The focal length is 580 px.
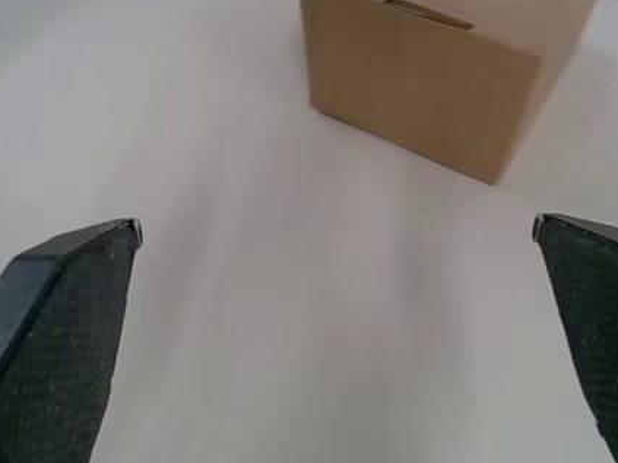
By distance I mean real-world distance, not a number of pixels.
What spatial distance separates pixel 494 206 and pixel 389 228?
45mm

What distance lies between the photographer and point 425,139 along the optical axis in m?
0.239

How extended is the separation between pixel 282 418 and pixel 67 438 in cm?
10.0

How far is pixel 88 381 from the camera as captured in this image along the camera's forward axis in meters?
0.078

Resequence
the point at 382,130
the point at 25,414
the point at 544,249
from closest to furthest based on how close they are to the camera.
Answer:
the point at 25,414 < the point at 544,249 < the point at 382,130

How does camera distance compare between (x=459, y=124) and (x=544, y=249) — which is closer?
(x=544, y=249)

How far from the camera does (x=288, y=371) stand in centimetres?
17.5

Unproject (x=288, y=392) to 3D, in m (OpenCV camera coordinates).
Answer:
(-0.006, 0.047, 0.171)

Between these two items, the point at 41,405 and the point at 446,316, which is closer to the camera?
the point at 41,405

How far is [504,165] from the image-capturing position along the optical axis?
0.745 feet

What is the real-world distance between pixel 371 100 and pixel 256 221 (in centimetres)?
7.3

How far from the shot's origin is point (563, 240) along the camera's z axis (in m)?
0.094

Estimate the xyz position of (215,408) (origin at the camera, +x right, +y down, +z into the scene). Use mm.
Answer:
(-26, 50, 166)

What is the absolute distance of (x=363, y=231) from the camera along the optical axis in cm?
21.6

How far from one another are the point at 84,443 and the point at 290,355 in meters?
0.105

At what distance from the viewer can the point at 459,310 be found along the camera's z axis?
0.190 metres

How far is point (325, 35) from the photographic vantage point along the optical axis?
23.3 cm

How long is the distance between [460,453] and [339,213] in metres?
0.097

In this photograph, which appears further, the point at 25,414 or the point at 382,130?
the point at 382,130

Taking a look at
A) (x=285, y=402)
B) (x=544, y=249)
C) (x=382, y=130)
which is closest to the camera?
(x=544, y=249)

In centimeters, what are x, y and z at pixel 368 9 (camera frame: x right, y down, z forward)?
(2.3, -8.4, 21.4)

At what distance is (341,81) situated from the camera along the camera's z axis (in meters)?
0.244
